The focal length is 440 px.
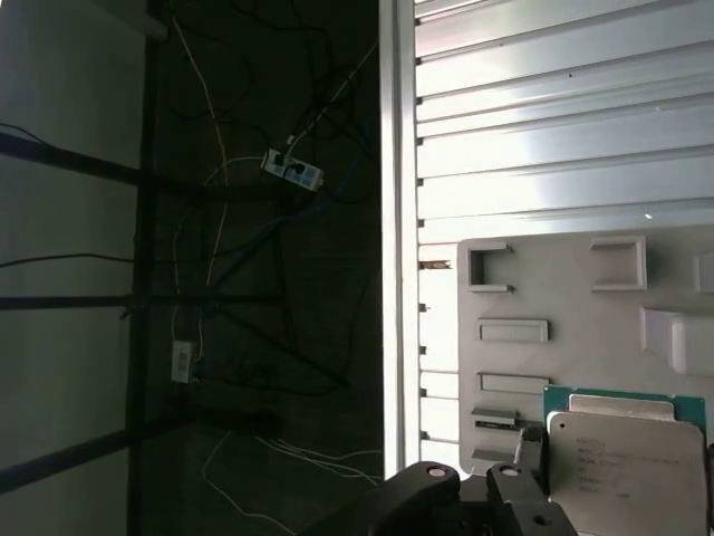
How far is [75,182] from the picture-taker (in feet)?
4.274

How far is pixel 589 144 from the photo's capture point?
1.120 ft

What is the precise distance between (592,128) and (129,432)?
5.530 ft

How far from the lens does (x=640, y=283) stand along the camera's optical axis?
0.953 feet

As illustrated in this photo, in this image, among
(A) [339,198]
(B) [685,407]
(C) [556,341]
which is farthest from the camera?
(A) [339,198]

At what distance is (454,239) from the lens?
38.3cm

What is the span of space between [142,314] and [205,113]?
731mm

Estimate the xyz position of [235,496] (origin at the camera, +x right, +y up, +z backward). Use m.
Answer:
(-0.376, -0.695, -1.389)

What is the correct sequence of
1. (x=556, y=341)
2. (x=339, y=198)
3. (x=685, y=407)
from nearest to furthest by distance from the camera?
(x=685, y=407) → (x=556, y=341) → (x=339, y=198)

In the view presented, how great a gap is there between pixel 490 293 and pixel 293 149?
1080mm

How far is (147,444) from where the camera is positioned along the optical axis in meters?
1.531

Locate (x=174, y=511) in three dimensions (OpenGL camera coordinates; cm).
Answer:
(-61.3, -79.9, -148.8)

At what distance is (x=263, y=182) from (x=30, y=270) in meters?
0.704

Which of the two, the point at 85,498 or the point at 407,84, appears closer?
the point at 407,84

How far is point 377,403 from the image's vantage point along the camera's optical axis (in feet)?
3.919

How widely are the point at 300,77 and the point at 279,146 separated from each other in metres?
0.214

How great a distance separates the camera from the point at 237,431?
54.87 inches

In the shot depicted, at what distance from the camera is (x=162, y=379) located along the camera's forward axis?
151.6 cm

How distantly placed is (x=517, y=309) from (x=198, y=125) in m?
1.410

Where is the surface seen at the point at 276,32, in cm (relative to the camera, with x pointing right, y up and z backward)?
(-24.6, 76.1, -137.1)

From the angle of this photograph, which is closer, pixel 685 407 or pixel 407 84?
pixel 685 407

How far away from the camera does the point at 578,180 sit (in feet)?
1.131

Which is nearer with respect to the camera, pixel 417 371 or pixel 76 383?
pixel 417 371
